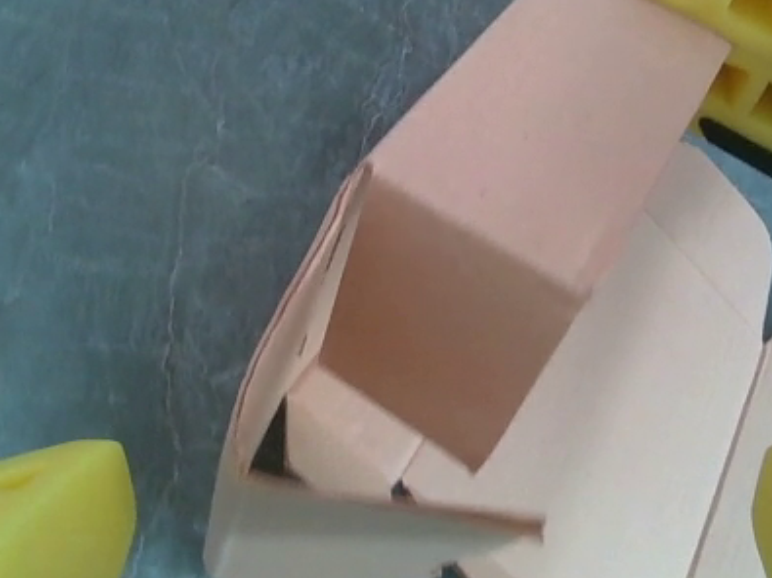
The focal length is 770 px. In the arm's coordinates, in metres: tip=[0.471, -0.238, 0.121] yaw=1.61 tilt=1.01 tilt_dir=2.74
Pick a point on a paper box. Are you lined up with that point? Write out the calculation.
Paper box: pixel (491, 291)
Where the gripper would land if lowered vertically: (191, 506)
Gap right in the picture ≈ 0.011 m
Gap up in the picture ≈ 0.027 m
Picture right, in the arm's axes = (cos(yaw), sin(yaw)) = (cos(1.61), sin(1.61)) = (-0.039, 0.999)
Picture up, in the arm's axes = (-sin(yaw), cos(yaw)) = (-0.999, -0.039)
Move = gap right × picture right + gap up × picture up = 0.011 × (-0.039, 0.999) + 0.027 × (-0.999, -0.039) = (-0.027, 0.010) m
Target = tip + move = (0.471, -0.238) + (-0.027, 0.010) = (0.444, -0.228) m
Distance to move = √((-0.027)² + 0.010²) = 0.029 m
Lined up (within 0.02 m)? 0.029 ≥ 0.02, so no
